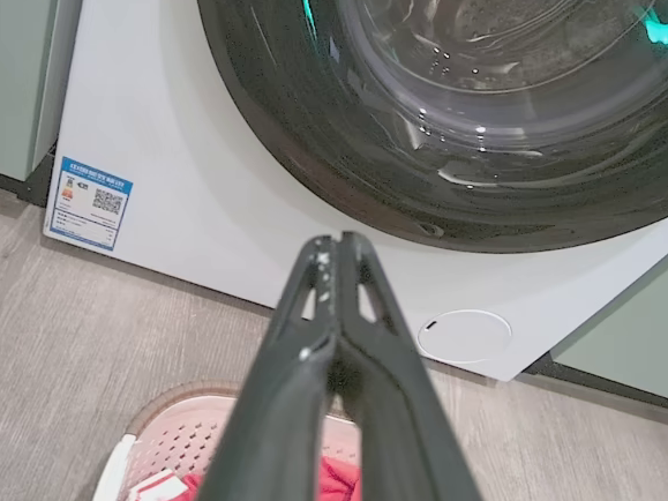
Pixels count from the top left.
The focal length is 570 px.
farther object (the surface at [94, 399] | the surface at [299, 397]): surface at [94, 399]
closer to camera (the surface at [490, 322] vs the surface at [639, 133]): surface at [639, 133]
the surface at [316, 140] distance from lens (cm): 46
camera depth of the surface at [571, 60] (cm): 45
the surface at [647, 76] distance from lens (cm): 44
